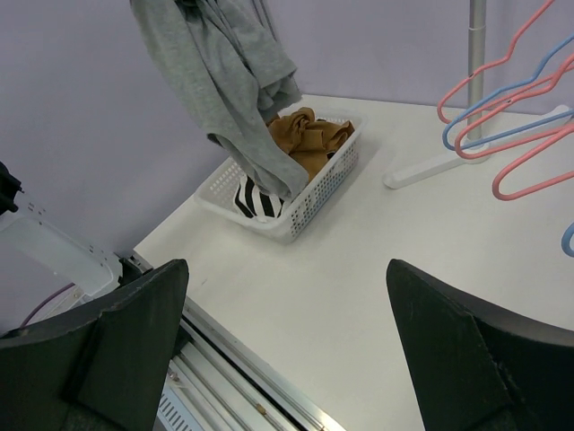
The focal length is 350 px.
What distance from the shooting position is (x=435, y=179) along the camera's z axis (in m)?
0.69

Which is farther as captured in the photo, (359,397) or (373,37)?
(373,37)

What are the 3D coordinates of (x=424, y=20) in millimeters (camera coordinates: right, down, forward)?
(279, -415, 724)

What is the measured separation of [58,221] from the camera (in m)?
0.52

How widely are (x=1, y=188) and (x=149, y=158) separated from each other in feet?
1.52

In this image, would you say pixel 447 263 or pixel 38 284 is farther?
pixel 38 284

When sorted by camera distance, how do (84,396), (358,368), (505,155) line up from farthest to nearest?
(505,155)
(358,368)
(84,396)

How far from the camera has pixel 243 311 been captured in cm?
63.9

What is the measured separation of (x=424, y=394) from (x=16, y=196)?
552 millimetres

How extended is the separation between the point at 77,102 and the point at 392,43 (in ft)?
2.35

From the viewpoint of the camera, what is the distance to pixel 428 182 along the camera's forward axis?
2.280 ft

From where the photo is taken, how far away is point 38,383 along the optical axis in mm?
61

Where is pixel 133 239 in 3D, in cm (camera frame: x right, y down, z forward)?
(-42.0, 5.3, 93.4)

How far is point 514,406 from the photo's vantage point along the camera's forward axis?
0.07 meters

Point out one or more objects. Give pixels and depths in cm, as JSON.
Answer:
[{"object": "brown garment", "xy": [309, 139], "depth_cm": 70.5}, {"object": "basket", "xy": [315, 193], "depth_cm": 67.5}]

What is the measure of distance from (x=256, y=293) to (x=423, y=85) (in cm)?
62.6

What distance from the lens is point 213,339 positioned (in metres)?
0.62

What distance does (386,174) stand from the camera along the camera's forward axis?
0.75m
